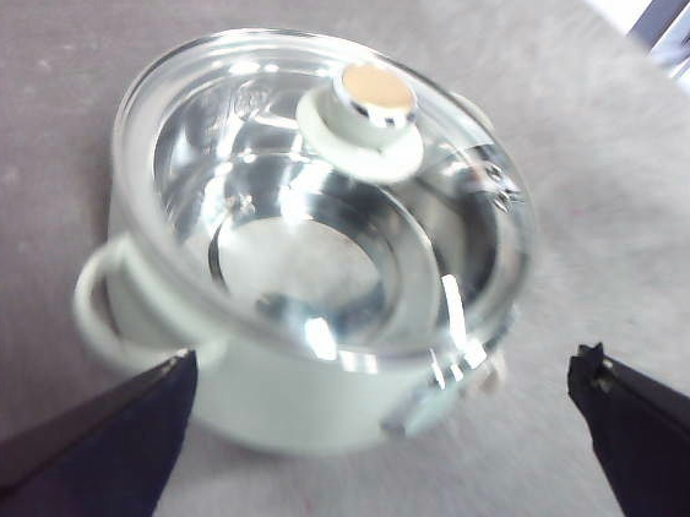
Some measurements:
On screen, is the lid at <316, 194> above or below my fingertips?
Above.
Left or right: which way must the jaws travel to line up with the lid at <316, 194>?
Left.
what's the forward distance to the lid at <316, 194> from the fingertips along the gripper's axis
30 centimetres.
